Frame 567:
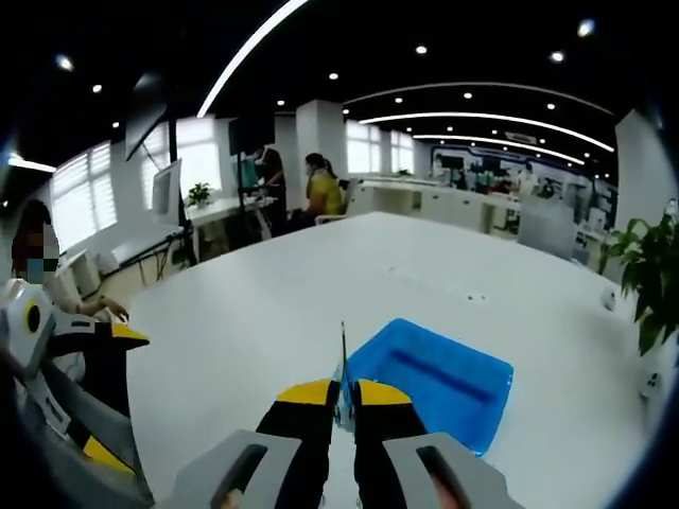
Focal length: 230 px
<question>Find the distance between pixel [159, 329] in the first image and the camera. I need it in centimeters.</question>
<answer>Approximately 32.8 centimeters.</answer>
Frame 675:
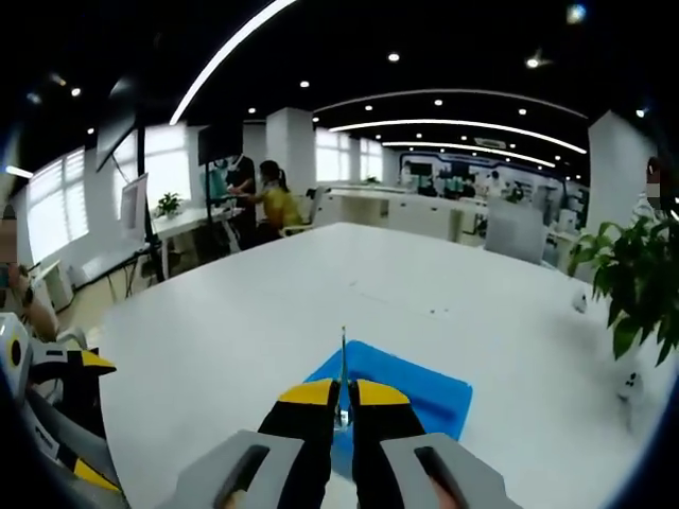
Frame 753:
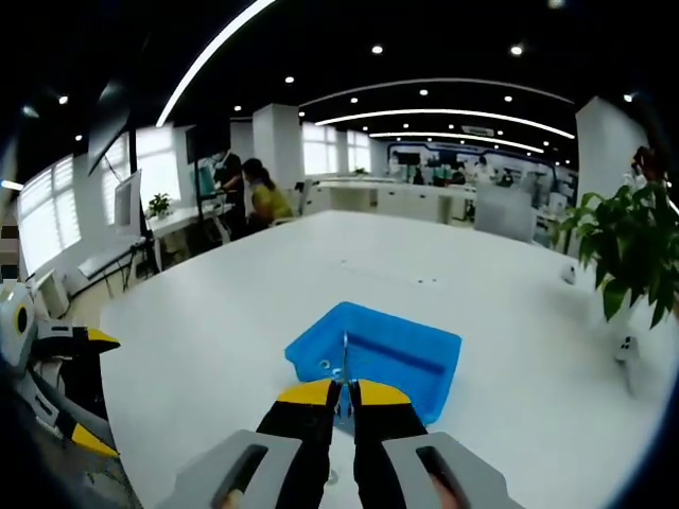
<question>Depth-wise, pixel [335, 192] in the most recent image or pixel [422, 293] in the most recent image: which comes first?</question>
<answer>Pixel [422, 293] in the most recent image.</answer>
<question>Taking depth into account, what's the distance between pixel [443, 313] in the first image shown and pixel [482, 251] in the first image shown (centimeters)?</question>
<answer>Approximately 41.6 centimeters.</answer>
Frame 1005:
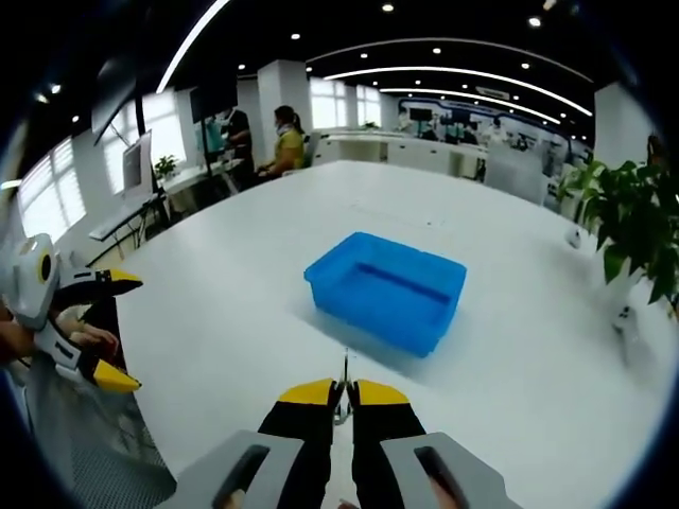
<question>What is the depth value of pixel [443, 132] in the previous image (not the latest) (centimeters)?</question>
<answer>Approximately 427.9 centimeters.</answer>
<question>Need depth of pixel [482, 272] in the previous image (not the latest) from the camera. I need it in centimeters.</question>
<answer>Approximately 48.3 centimeters.</answer>
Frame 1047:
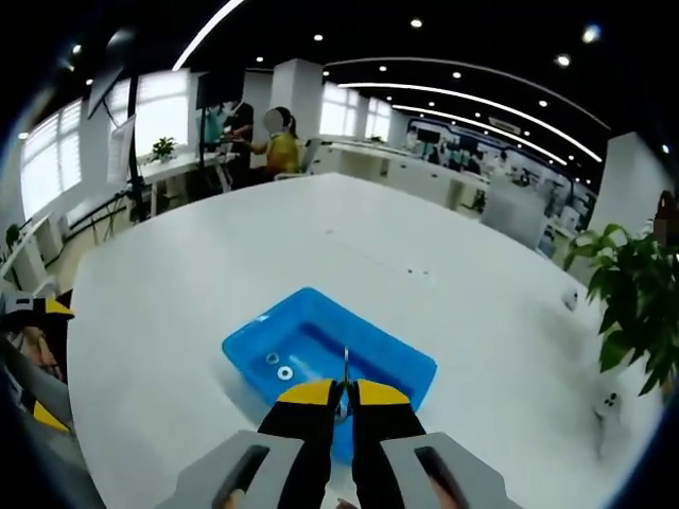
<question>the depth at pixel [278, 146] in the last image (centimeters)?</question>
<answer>Approximately 168.4 centimeters.</answer>
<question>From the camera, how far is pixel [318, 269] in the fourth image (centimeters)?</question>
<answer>Approximately 27.3 centimeters.</answer>
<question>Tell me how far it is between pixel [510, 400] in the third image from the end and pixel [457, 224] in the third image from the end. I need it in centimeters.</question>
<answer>Approximately 427.1 centimeters.</answer>
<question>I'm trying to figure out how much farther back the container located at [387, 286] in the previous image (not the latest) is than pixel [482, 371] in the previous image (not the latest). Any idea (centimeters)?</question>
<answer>Approximately 11.2 centimeters.</answer>
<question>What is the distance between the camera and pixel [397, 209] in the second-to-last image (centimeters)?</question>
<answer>Approximately 53.0 centimeters.</answer>
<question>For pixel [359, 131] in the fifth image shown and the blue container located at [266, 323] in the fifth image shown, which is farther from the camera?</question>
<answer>Pixel [359, 131] in the fifth image shown.</answer>
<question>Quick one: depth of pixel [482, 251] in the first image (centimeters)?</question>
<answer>Approximately 63.6 centimeters.</answer>
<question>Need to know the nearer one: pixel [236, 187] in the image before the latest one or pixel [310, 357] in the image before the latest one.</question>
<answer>Pixel [310, 357] in the image before the latest one.</answer>
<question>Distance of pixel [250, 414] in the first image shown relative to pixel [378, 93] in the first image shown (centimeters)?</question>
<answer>Approximately 454.6 centimeters.</answer>
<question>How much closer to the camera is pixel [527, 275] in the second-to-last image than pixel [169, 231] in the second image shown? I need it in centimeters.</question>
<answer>119.0 centimeters.</answer>
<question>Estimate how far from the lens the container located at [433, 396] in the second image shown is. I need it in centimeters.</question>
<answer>Approximately 22.5 centimeters.</answer>
